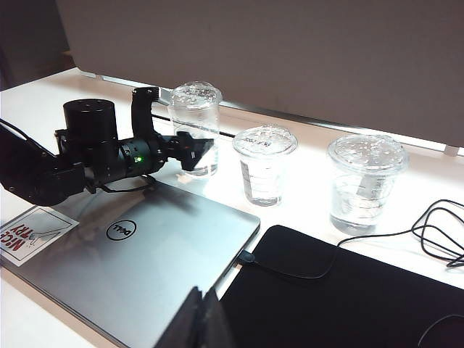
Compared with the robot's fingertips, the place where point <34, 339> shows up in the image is lower.
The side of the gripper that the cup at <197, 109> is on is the left.
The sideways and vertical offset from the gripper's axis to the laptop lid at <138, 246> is 12.3cm left and 22.6cm down.
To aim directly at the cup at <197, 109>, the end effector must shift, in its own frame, down.
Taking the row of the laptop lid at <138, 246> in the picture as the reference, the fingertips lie below it.
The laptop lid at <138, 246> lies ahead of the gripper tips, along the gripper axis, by 25.3cm.
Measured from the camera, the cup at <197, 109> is 48.3cm away.
